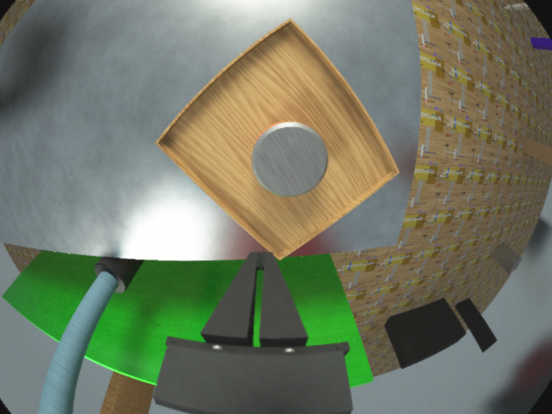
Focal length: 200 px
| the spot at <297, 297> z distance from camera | 63 cm |
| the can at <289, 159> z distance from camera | 21 cm |
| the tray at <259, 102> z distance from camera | 21 cm |
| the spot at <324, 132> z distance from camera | 23 cm |
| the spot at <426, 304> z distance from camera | 159 cm |
